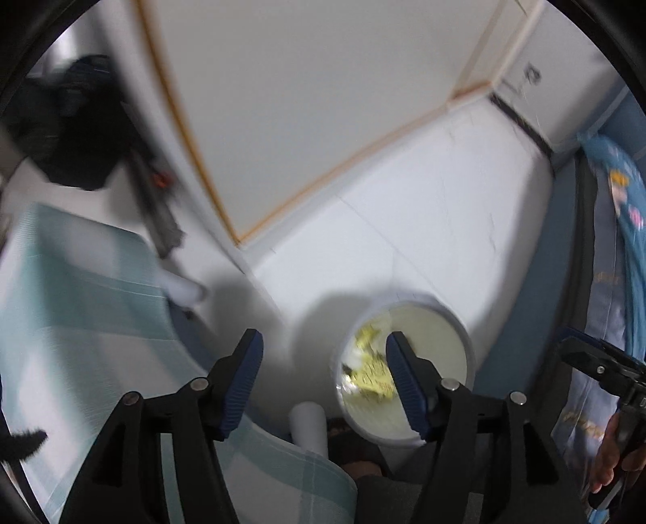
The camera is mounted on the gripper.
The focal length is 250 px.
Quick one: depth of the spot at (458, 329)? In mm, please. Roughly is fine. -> 300 millimeters.
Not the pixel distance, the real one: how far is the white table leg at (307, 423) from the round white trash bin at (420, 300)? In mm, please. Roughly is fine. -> 239 millimeters.
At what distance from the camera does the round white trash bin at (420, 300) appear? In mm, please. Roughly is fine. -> 311 millimeters.
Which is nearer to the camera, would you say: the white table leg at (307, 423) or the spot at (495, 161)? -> The white table leg at (307, 423).
